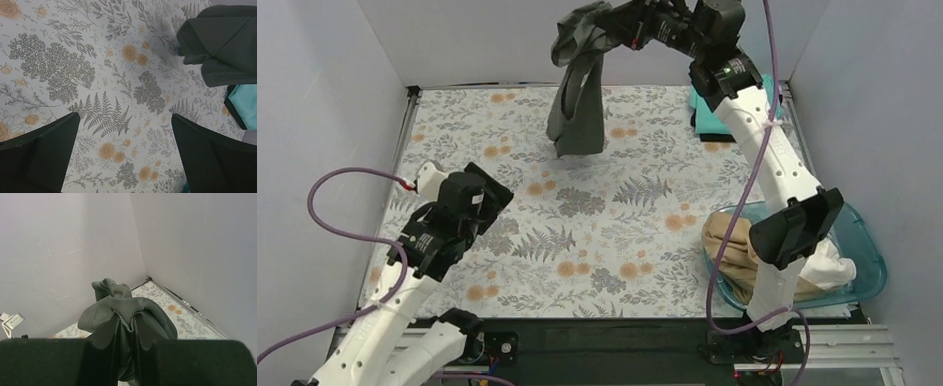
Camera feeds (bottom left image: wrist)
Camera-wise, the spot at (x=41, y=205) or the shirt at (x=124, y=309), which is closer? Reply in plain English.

Checking the spot at (x=41, y=205) against the shirt at (x=124, y=309), the one with less depth is the shirt at (x=124, y=309).

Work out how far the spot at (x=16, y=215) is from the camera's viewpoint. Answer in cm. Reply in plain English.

The spot at (x=16, y=215) has a depth from the camera of 52.5 cm.

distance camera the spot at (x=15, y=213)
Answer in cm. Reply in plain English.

The depth of the spot at (x=15, y=213) is 52.2 cm.

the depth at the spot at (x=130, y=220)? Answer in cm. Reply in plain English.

From where the picture was taken, the spot at (x=130, y=220) is about 74.3 cm away.

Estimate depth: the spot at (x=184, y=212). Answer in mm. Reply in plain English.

The range from the camera to the spot at (x=184, y=212) is 489 mm.

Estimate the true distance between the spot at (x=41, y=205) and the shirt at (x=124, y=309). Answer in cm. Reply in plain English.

Straight-line distance, the spot at (x=41, y=205) to the shirt at (x=124, y=309): 60.9 cm.

